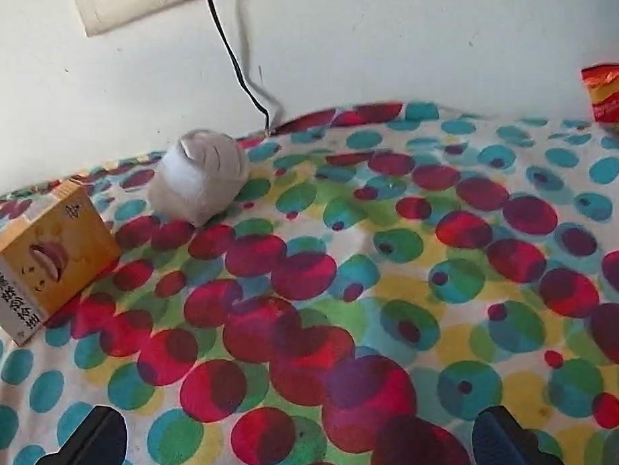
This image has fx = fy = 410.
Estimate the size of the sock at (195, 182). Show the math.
Actual size ~ 5.4 cm
Edges: (174, 218), (224, 134)
Size in the image = sqrt((224 - 174)**2 + (218 - 134)**2) = 98 px
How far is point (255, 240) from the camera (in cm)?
21.1
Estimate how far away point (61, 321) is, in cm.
20.1
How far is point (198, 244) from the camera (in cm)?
21.9
